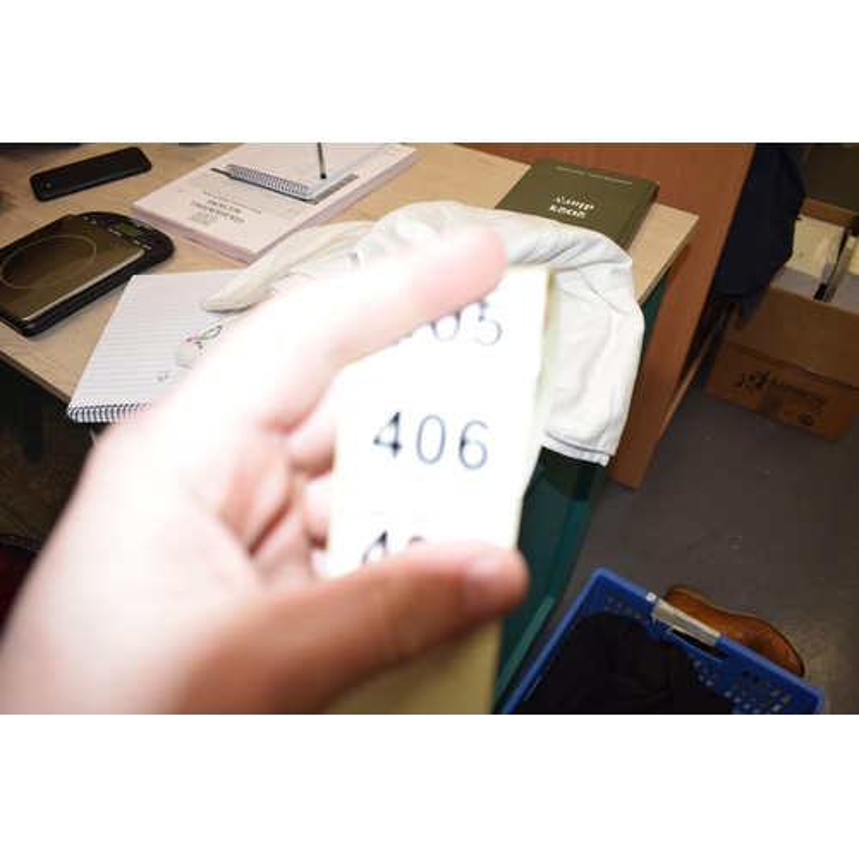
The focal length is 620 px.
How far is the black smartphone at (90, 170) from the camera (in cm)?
116.6
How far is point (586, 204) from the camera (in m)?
0.972
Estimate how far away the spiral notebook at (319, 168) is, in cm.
112.5
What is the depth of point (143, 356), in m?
0.820
